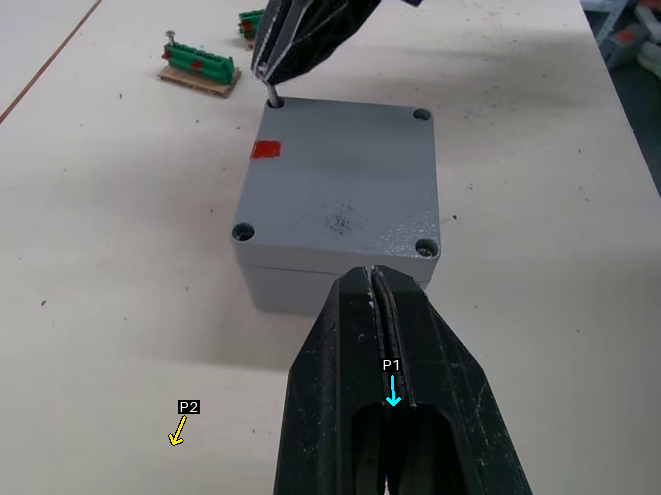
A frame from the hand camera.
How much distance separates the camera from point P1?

6.2 cm.

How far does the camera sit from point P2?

14.9 cm.

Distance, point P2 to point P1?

12.1 cm.

